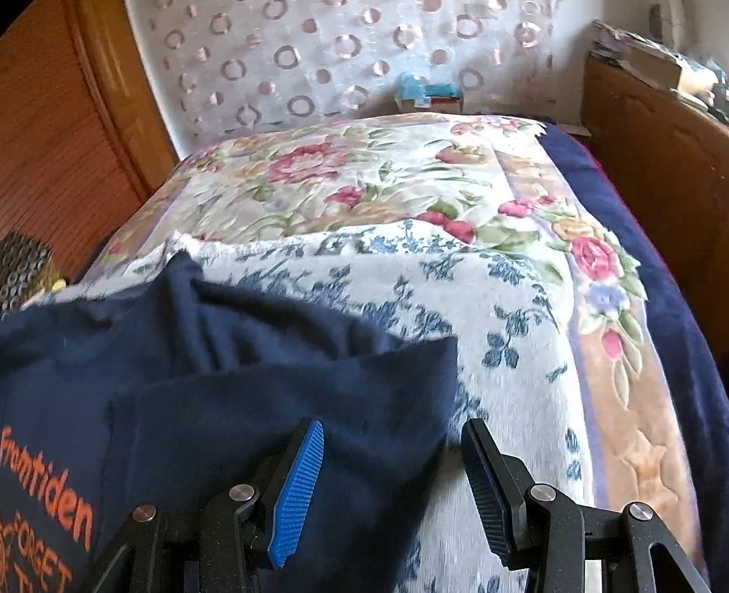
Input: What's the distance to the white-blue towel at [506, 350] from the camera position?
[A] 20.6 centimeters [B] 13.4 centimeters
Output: [B] 13.4 centimeters
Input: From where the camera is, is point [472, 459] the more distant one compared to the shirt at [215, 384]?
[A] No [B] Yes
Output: [A] No
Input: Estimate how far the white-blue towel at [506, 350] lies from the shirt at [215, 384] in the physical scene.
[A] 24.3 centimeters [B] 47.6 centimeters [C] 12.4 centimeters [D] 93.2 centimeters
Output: [C] 12.4 centimeters
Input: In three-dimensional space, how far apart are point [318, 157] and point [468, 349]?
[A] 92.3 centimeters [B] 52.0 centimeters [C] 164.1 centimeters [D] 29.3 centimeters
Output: [A] 92.3 centimeters
